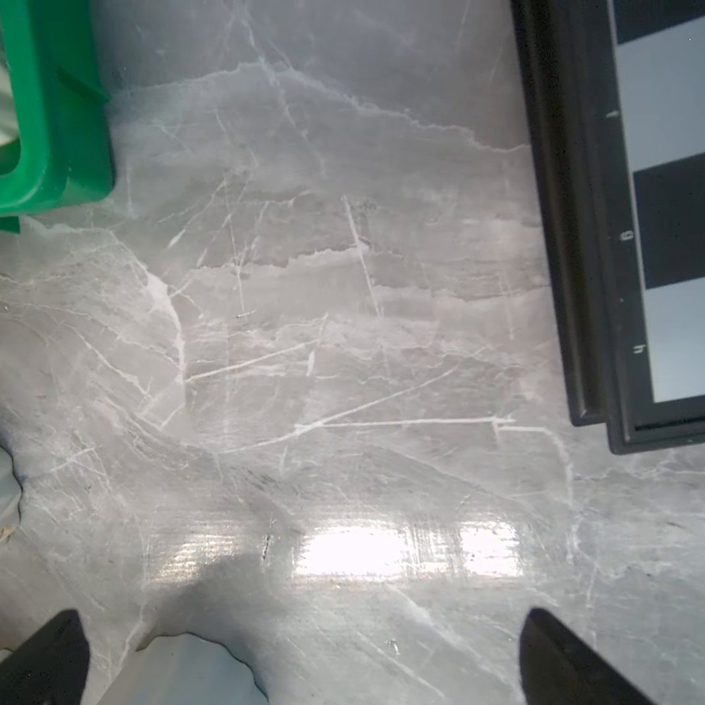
Q1. For the gripper to distance itself from the green tray at (55, 172), does it need to move left or right? Format: JSON
A1. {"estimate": "right"}

Q2. Does moving the gripper forward 5 centimeters result in the fingertips passing the green tray at (55, 172)? Format: JSON
A2. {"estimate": false}

